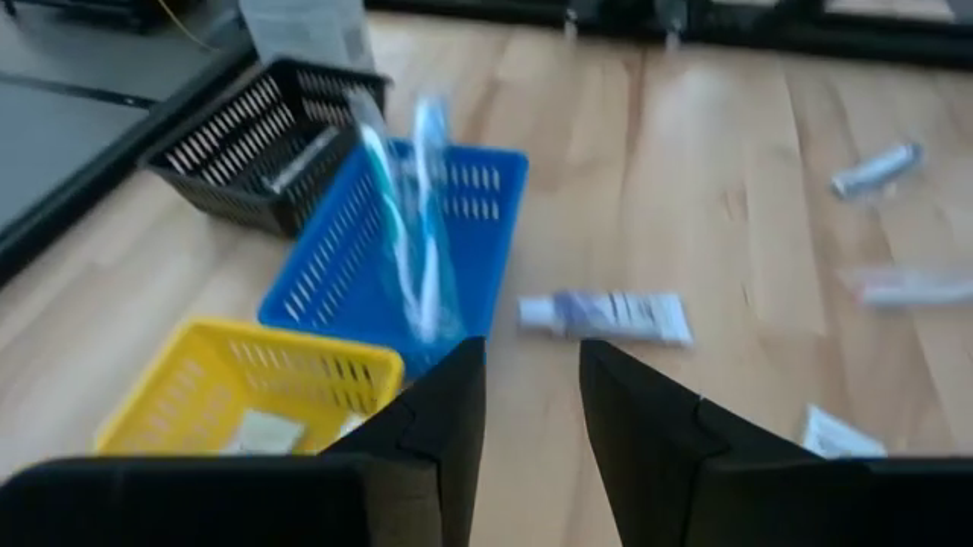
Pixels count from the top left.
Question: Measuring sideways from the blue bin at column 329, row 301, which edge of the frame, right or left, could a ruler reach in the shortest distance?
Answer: left

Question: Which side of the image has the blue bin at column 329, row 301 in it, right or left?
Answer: left

